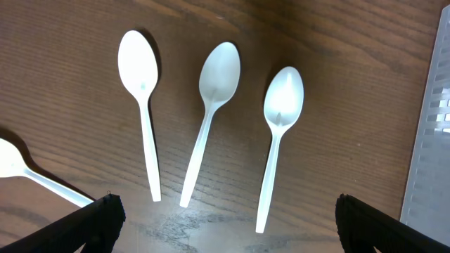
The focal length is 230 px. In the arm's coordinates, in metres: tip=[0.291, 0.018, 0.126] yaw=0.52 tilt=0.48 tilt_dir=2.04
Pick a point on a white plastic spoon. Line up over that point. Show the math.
White plastic spoon: pixel (138, 67)
Spot straight below the gripper: (221, 162)
Gap right in the picture ≈ -0.083 m
Gap up in the picture ≈ 0.093 m
Picture right, in the arm's axes = (cos(yaw), sin(yaw)) = (cos(0.52), sin(0.52)) = (0.868, 0.497)
Picture up, in the arm's axes = (-sin(yaw), cos(yaw)) = (-0.497, 0.868)
Move = gap right × picture right + gap up × picture up = -0.083 × (0.868, 0.497) + 0.093 × (-0.497, 0.868) = (-0.118, 0.039) m
Goal = tip + move = (0.291, 0.018) + (-0.118, 0.039) = (0.173, 0.057) m
Length of the move = √((-0.118)² + 0.039²) = 0.124 m
Lined up before the move (within 0.02 m)? 0.124 ≥ 0.02, so no
